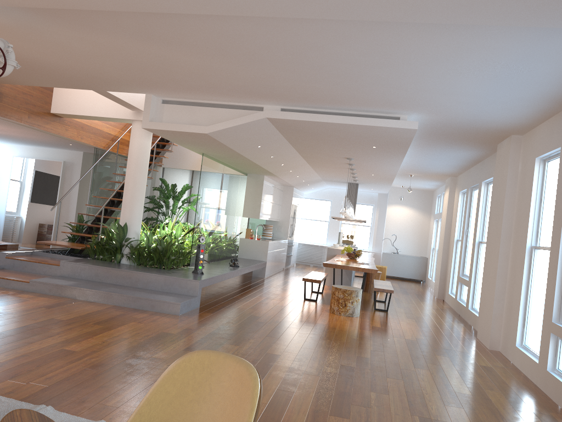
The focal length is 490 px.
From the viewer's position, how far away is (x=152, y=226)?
11.3 m

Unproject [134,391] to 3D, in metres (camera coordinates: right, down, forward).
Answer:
(-1.02, 1.25, 3.37)

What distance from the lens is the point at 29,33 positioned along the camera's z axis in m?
4.40

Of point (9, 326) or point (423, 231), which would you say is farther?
point (423, 231)

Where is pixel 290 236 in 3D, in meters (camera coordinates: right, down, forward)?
(0.27, 0.72, 13.67)

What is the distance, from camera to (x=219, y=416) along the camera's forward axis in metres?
1.78

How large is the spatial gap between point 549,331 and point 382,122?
2.77 metres

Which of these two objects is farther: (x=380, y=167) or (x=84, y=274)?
(x=380, y=167)

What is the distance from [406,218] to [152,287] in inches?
387

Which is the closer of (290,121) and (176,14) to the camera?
(176,14)

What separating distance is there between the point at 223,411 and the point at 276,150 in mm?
6491

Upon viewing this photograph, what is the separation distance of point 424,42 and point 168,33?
2.03 metres

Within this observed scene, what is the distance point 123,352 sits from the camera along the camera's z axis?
4220 millimetres

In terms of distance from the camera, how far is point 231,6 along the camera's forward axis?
3140 mm

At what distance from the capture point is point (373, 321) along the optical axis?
710 cm

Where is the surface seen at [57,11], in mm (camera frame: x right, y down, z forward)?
(-1746, -1553, 3800)

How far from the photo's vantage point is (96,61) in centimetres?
503

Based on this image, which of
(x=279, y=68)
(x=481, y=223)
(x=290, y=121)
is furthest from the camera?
(x=481, y=223)

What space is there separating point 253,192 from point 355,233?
5.70 meters

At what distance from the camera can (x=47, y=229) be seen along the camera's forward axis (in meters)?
11.1

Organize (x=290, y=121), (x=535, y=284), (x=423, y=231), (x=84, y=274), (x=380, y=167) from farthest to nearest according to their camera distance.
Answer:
(x=423, y=231) → (x=380, y=167) → (x=84, y=274) → (x=290, y=121) → (x=535, y=284)

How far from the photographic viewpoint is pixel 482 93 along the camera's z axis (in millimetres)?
4603

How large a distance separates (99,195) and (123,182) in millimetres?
1394
